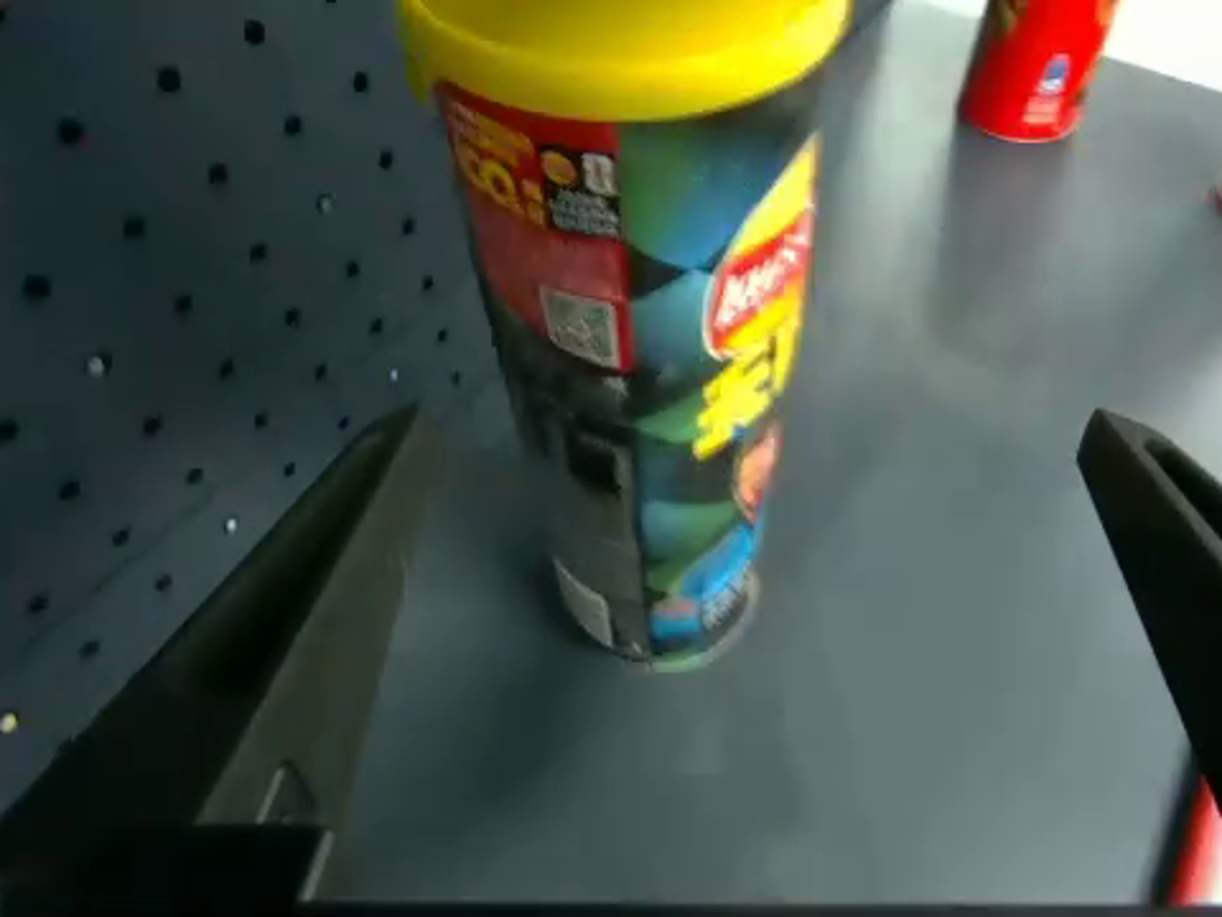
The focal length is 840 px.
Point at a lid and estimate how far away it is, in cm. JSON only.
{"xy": [568, 59], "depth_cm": 11.4}
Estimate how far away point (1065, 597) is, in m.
0.296
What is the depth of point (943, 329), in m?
0.379
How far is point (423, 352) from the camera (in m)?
0.321
